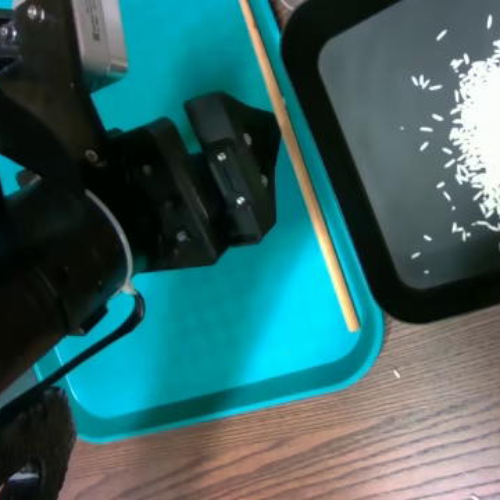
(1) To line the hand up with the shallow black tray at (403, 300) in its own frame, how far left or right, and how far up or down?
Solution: 7.2 cm right, then 7.5 cm down
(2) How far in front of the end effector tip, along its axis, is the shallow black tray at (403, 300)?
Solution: Around 17.0 cm
